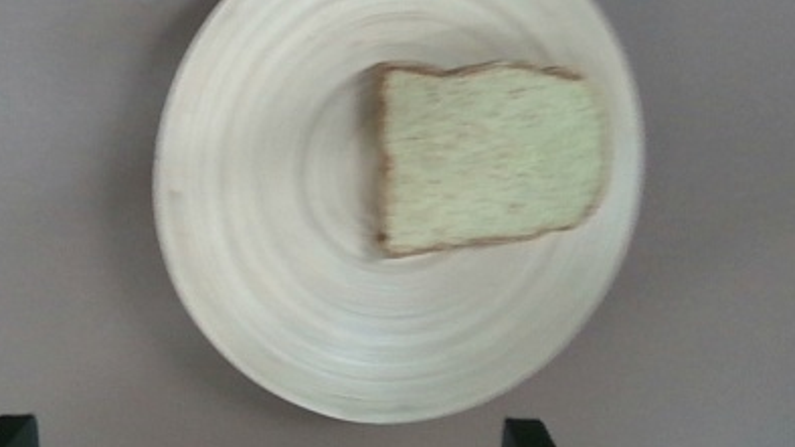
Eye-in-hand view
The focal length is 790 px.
> If you stood where the camera is, facing the same way, which way, left or right, would you turn your head to look straight at the plate at (274, 201)?
left
> Turning the camera which way, right or left, would fail to move the plate at (274, 201) toward the centre of the frame?
right
